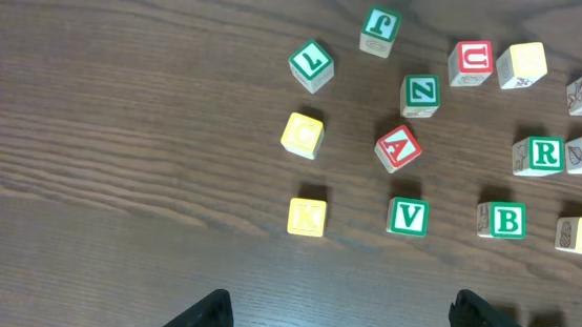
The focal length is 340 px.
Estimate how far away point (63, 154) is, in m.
0.33
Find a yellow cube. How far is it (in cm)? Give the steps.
Location: (305, 130)
Opposite edges: (296, 154), (310, 117)
Apparent size = sqrt((310 - 296)^2 + (154 - 117)^2) = 40 px
Physical size: about 3.4 cm
Distance = focal length * physical size / apparent size = 340 * 3.4 / 40 = 28.9 cm
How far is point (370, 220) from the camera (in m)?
0.32
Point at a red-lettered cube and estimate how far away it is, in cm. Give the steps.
Location: (397, 148)
Opposite edges: (388, 135), (407, 163)
Apparent size = sqrt((407 - 388)^2 + (163 - 135)^2) = 34 px
Physical size: about 3.0 cm
Distance = focal length * physical size / apparent size = 340 * 3.0 / 34 = 30.0 cm
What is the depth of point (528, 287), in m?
0.31
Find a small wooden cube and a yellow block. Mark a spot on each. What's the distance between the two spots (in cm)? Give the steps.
Small wooden cube: pixel (521, 62), depth: about 30.2 cm
Yellow block: pixel (307, 209), depth: about 29.0 cm
Difference in the image plane: about 23.0 cm
Depth difference = 30.2 - 29.0 = 1.2 cm
Straight-line distance = sqrt(difference in the image plane^2 + depth difference^2) = sqrt(23.0^2 + 1.2^2) = 23.0 cm
